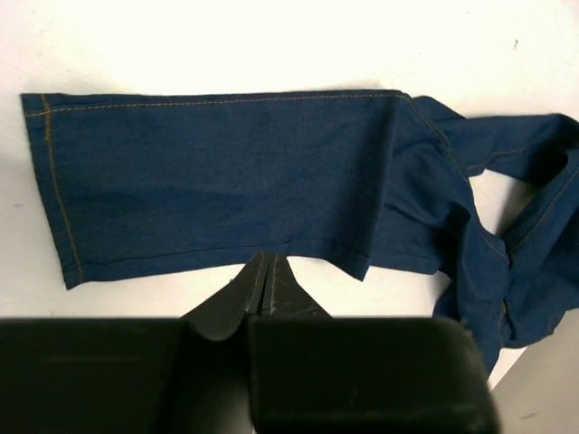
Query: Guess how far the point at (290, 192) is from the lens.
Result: 35.5 cm
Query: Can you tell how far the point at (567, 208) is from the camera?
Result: 49.9 cm
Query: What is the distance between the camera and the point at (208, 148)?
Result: 30.5 cm
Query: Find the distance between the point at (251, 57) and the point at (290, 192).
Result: 12.8 cm
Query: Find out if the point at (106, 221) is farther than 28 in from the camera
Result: no
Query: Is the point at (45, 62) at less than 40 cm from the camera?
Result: yes
